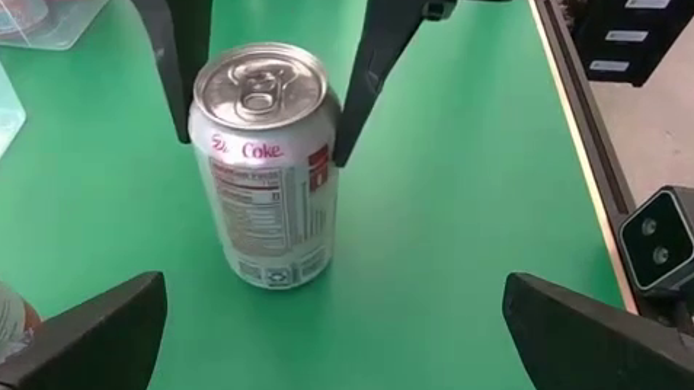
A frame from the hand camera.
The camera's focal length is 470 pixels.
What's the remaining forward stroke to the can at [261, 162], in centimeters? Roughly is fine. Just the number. 9
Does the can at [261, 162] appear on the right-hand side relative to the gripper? no
